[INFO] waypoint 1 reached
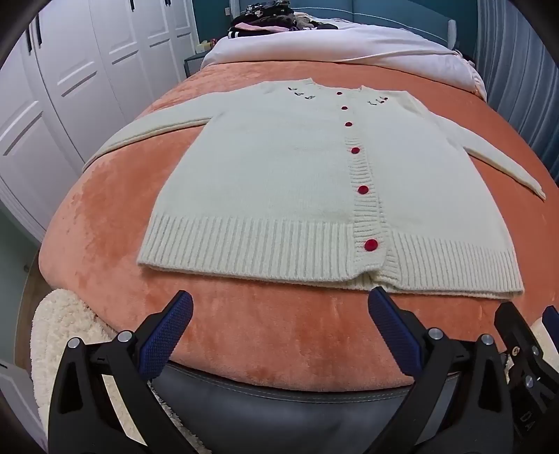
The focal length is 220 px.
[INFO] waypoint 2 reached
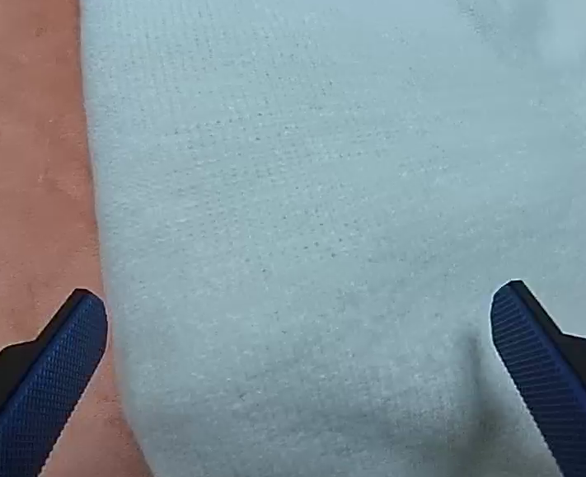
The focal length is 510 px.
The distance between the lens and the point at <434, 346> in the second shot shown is 5.5 inches.
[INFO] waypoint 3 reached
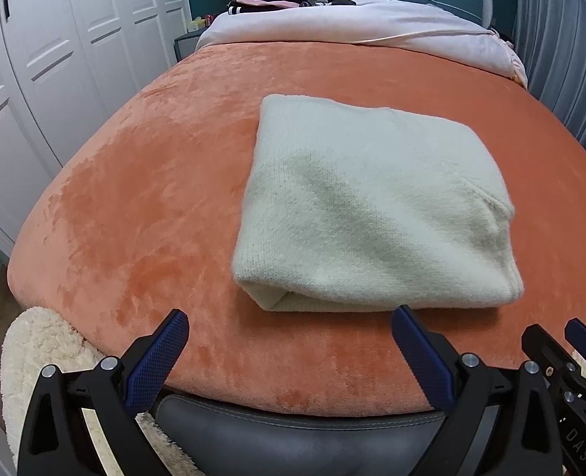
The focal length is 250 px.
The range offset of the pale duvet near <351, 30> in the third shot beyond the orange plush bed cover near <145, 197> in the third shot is 18.0 inches.
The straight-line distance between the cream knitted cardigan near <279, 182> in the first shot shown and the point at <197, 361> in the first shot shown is 8.4 inches.
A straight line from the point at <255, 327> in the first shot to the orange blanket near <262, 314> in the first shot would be 0.5 inches long.
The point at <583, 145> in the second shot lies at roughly 6.5 inches from the camera.
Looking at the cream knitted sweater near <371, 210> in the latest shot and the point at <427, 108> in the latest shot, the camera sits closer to the cream knitted sweater near <371, 210> in the latest shot.
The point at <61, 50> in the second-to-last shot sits 8.9 inches from the camera.
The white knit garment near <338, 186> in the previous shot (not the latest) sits 5.8 inches from the camera.
